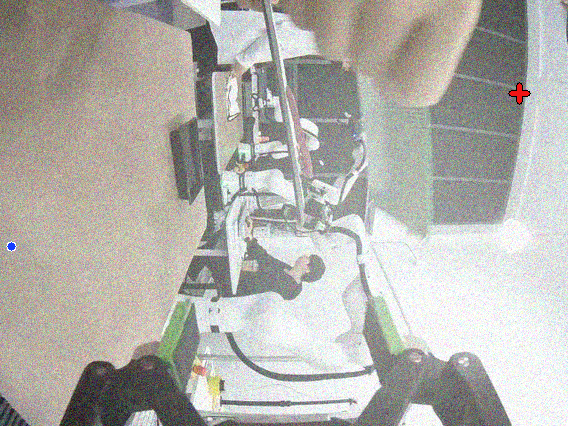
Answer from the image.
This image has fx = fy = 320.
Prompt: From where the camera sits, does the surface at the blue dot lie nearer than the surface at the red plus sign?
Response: Yes

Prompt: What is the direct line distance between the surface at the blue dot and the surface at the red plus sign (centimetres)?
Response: Approximately 611 centimeters.

